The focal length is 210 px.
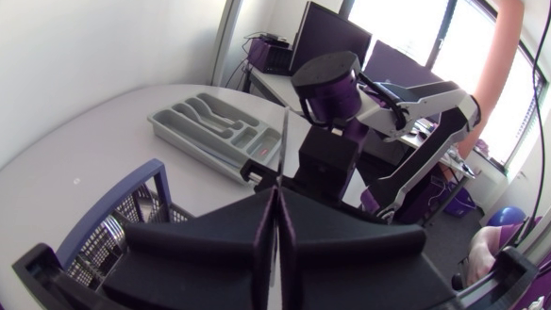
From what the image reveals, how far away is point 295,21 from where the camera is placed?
183.5 centimetres

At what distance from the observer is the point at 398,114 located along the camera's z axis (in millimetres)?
216

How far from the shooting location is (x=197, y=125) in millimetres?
578

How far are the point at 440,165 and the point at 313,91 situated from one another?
1876 millimetres

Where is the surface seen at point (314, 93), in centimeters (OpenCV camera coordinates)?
(3.7, -5.7, 19.2)

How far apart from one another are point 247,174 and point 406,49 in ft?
7.952

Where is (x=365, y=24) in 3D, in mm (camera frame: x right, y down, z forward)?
(954, -1347, 1797)

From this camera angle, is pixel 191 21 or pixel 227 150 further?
pixel 191 21

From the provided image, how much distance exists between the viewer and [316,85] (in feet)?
0.611

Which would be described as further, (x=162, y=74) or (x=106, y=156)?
(x=162, y=74)

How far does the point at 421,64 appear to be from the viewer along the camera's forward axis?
4.457 feet

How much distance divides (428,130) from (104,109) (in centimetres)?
226.3

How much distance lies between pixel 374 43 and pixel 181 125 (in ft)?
5.040

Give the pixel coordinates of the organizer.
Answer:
(202, 146)

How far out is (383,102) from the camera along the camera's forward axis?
0.222m

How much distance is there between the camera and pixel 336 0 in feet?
5.414

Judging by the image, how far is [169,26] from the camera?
2.443ft
